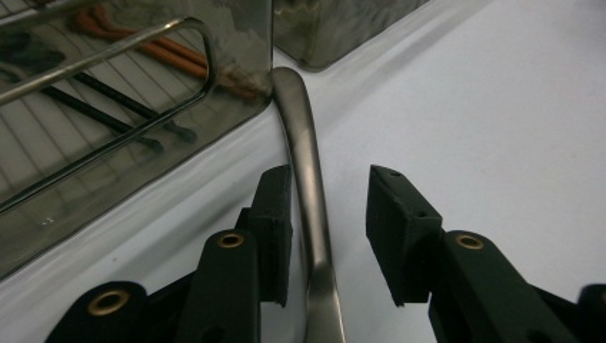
Q1. Quick one: the surface at (219, 226) or the surface at (508, 153), which is farther out from the camera? Reply in plain English.
A1. Looks like the surface at (508, 153).

Q2. The surface at (276, 49): less than 10 centimeters from camera? Yes or no?
A2. no

Q3. Estimate the distance from the camera to the surface at (56, 75). Reply in plain English.
A3. The surface at (56, 75) sits about 7.4 centimeters away.

Q4. Give me the direct distance from the surface at (583, 72) to the surface at (56, 75). Reply in plain English.
A4. ~26.9 centimeters

